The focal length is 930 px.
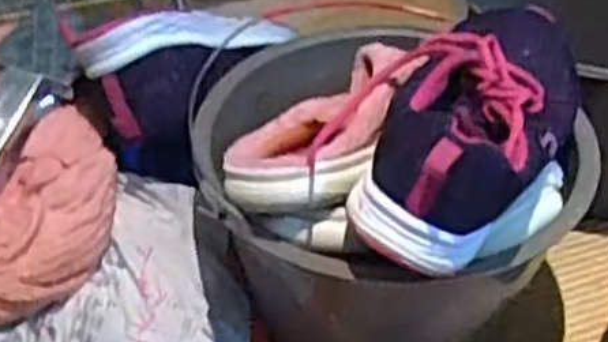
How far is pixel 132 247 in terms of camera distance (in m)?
0.676

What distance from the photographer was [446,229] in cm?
50.0

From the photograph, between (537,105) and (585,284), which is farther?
(585,284)

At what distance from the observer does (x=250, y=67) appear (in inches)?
27.79

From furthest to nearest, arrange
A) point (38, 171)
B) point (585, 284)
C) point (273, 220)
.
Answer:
1. point (585, 284)
2. point (38, 171)
3. point (273, 220)

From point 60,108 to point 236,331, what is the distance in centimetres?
21.4

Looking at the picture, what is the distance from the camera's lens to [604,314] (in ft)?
2.439

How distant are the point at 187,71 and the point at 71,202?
12.3 cm

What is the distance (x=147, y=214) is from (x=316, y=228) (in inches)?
7.36

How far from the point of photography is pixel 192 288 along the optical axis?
664 mm

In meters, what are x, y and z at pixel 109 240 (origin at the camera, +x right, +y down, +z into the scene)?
(-0.139, 0.050, 0.669)

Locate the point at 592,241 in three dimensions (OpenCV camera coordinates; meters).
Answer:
(0.250, 0.061, 0.800)

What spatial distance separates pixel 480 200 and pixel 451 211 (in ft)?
0.053

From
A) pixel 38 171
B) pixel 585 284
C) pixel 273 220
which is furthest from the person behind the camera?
pixel 585 284

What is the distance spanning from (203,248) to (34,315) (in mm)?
132

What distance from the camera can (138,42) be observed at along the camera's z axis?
65.1 centimetres

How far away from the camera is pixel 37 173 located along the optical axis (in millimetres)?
673

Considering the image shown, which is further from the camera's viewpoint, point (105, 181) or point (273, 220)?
point (105, 181)

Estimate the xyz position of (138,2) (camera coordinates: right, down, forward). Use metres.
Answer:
(-0.208, -0.212, 1.184)

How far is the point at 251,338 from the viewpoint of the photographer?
0.695 meters

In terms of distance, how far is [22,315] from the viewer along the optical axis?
0.628 metres

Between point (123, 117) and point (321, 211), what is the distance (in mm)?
183
